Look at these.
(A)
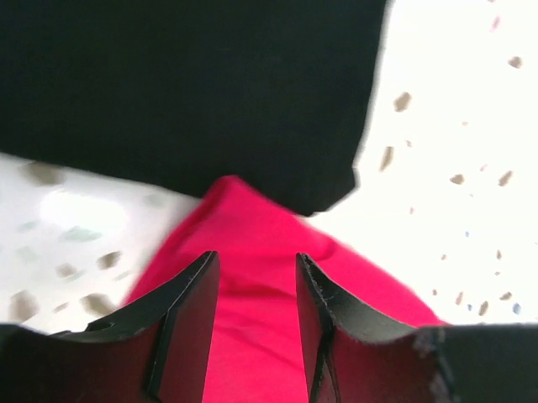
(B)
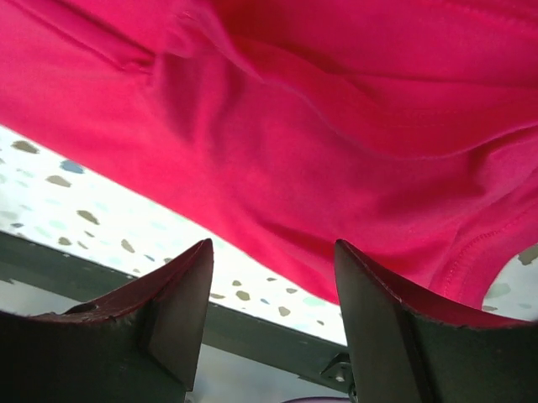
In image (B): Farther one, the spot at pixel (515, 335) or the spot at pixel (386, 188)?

The spot at pixel (386, 188).

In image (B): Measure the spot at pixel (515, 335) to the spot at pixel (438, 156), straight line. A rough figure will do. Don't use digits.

Eleven centimetres.

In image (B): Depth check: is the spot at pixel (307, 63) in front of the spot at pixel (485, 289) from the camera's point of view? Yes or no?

Yes.

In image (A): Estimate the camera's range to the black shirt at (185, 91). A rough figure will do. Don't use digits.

Nineteen centimetres.

